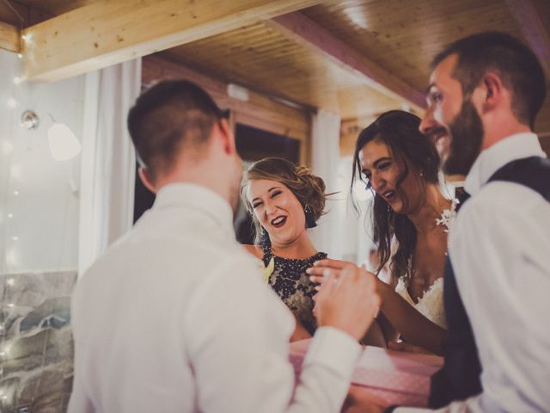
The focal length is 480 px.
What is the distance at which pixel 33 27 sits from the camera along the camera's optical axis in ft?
11.5

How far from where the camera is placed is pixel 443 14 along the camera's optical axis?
3.79 m

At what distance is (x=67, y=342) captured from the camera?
12.1 feet

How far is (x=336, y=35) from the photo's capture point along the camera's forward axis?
4266 millimetres

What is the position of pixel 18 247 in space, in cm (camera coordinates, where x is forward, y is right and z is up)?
(346, -185, -29)

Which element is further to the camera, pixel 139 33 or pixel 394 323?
pixel 139 33

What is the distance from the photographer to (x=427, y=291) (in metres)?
2.04

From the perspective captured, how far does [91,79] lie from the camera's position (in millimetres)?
3908

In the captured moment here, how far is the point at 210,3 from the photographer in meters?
2.70

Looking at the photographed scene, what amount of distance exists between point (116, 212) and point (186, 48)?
174 centimetres

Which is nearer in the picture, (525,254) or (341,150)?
(525,254)

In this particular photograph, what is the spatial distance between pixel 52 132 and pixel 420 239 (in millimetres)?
2657

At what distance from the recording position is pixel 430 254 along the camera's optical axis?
210cm

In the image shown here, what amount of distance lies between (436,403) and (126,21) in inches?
112

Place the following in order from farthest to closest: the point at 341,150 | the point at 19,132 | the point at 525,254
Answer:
the point at 341,150, the point at 19,132, the point at 525,254

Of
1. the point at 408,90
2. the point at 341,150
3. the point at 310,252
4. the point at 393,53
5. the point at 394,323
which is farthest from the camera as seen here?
the point at 341,150

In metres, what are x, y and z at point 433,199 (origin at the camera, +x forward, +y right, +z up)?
(2.15, 0.71, 0.03)

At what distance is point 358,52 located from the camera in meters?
4.64

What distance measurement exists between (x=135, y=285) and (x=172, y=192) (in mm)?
208

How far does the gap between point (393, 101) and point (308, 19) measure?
2.76 m

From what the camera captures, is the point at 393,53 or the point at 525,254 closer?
the point at 525,254

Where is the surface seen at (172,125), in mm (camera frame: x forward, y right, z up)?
(1054, -226, 179)

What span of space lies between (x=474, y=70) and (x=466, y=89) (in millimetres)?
51
